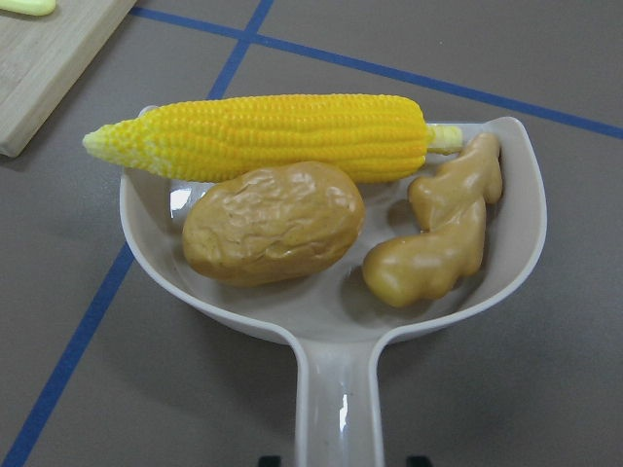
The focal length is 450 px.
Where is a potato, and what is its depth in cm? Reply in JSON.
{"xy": [274, 224], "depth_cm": 20.2}
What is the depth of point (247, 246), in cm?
20.2
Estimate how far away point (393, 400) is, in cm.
22.9
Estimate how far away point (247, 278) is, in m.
0.214
